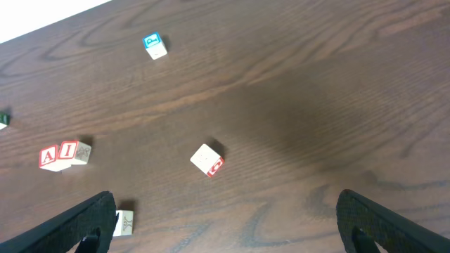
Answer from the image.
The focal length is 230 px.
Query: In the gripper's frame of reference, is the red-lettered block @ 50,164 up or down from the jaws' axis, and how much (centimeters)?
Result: down: 12.7 cm
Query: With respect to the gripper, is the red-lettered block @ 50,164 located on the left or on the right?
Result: left
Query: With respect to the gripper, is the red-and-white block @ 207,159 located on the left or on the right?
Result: left
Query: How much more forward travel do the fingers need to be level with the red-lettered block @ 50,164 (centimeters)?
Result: 21.7 cm
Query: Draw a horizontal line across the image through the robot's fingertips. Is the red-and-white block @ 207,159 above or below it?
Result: above
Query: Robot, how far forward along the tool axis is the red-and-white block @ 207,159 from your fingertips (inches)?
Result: 7.2 in
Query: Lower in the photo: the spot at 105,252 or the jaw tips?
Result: the spot at 105,252
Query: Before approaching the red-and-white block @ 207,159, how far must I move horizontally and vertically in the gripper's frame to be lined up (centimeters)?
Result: left: 2.2 cm and down: 9.4 cm
